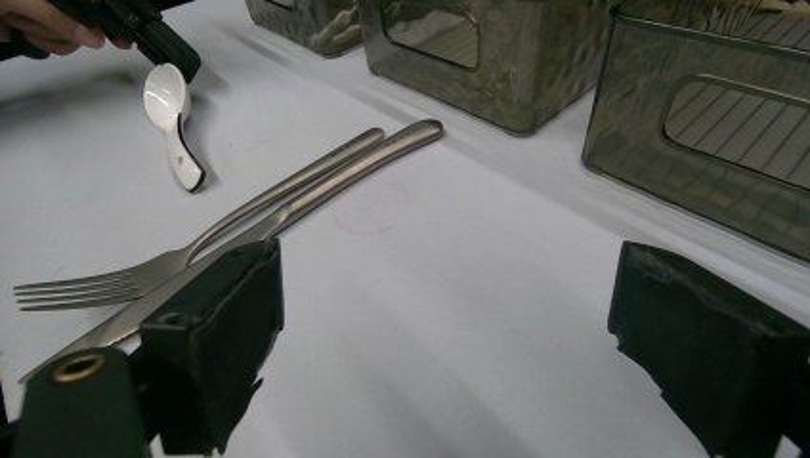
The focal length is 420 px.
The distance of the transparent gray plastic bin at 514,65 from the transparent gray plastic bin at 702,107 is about 118 millimetres.
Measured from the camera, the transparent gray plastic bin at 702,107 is 237 millimetres away.
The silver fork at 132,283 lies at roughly 192 millimetres from the camera.
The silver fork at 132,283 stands 24 millimetres high.
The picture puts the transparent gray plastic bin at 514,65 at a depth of 213 millimetres.
